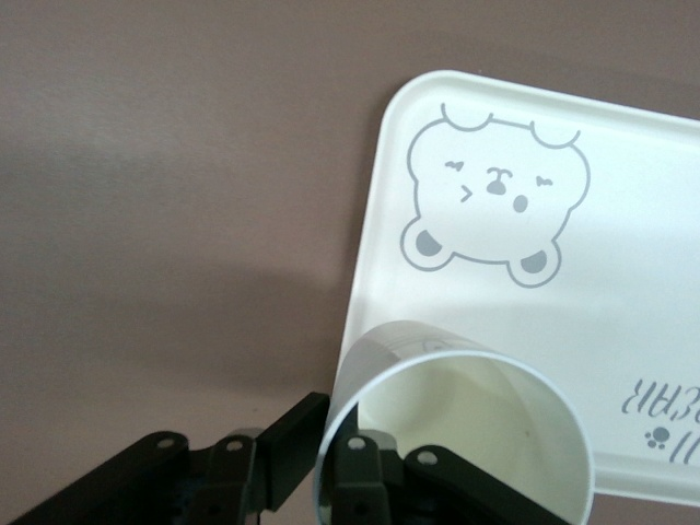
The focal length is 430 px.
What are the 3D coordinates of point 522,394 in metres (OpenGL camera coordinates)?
(0.066, -0.050, -0.165)

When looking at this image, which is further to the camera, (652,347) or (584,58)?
(652,347)

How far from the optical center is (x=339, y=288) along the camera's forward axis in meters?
0.243

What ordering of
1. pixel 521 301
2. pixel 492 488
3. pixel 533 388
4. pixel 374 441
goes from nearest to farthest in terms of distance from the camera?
pixel 492 488 → pixel 374 441 → pixel 533 388 → pixel 521 301

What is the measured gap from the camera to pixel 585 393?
0.845ft

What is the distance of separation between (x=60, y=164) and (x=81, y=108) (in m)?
0.032

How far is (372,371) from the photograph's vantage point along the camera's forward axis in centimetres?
13.3

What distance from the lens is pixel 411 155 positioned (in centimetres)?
22.8

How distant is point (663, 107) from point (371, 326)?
0.203 meters

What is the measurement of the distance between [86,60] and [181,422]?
0.675ft

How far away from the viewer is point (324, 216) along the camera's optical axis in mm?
235

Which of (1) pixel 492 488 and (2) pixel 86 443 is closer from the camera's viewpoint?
(1) pixel 492 488

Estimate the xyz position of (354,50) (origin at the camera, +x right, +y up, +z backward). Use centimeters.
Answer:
(0.1, 11.4, -22.1)

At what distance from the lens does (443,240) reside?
0.237 m

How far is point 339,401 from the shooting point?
5.27 inches

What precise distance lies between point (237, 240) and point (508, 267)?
0.503ft

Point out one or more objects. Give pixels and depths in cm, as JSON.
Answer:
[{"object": "tray", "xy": [634, 219], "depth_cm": 24.0}]

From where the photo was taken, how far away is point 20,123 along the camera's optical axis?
22.1cm
